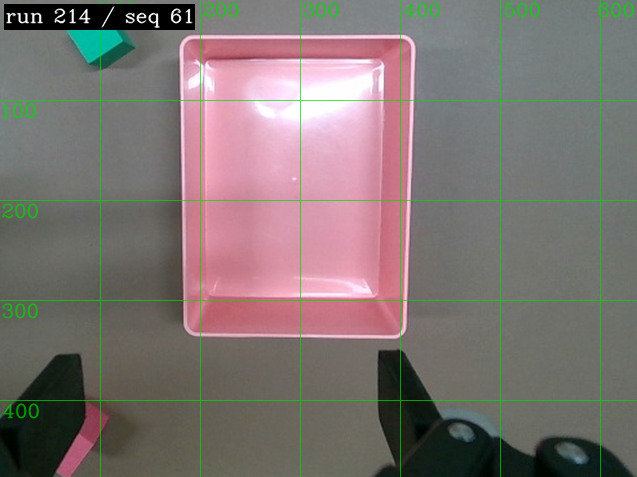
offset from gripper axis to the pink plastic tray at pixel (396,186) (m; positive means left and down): [-0.163, -0.002]
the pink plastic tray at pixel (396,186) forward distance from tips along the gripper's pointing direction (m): 0.398
